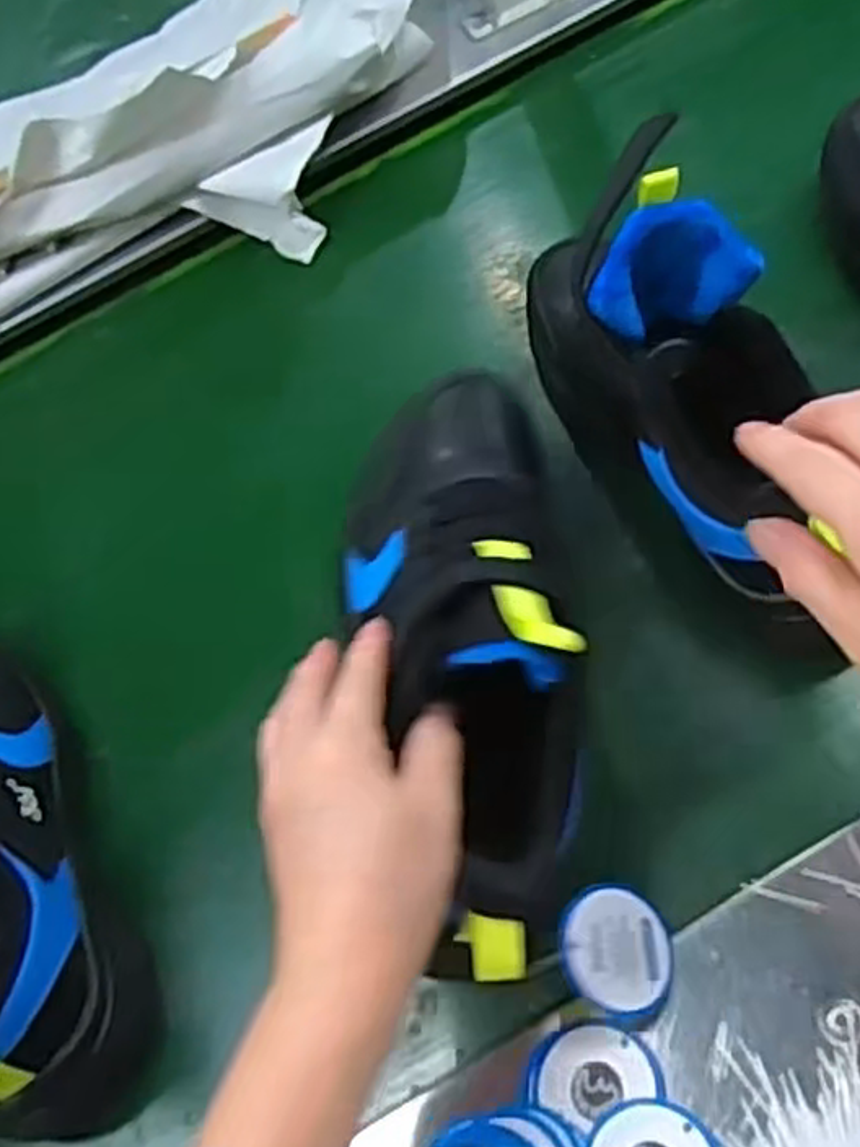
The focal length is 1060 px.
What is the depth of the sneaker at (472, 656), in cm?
45.4
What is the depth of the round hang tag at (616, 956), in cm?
42.2
